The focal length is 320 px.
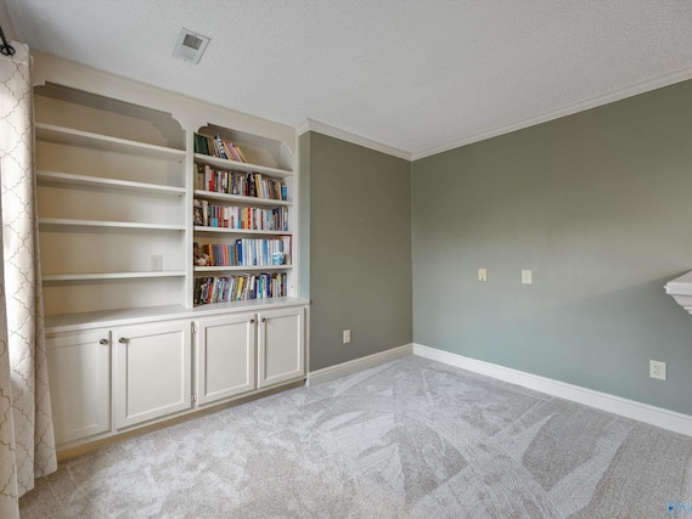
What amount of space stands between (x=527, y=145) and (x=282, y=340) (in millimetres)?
2669

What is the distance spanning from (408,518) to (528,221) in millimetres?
2413

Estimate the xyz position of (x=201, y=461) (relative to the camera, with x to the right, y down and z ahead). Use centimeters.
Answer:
(-81, 113, 175)

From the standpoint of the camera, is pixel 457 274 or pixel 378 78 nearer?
pixel 378 78

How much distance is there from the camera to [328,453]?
185 cm

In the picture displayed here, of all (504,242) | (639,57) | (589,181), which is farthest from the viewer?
(504,242)

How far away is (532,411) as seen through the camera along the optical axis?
241cm

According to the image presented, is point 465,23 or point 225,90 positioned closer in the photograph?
point 465,23

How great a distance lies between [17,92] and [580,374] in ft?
12.9

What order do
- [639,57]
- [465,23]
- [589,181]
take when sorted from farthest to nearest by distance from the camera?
[589,181]
[639,57]
[465,23]

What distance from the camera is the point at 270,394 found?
2.60 meters

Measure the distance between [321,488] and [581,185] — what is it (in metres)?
2.75

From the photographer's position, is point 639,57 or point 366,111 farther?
point 366,111

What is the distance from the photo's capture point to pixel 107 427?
6.01 ft

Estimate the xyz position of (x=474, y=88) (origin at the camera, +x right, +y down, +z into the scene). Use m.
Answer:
(0.89, -1.19, 2.28)

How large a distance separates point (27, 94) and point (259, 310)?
5.89 ft

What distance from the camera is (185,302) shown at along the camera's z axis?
7.68ft

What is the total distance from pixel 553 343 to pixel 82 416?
132 inches

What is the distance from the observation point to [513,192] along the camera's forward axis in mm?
2940

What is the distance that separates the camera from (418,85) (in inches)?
88.0

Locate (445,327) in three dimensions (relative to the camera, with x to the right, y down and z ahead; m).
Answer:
(1.03, 0.71, 3.43)

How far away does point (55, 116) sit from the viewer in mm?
2013

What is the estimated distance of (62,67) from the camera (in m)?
1.83
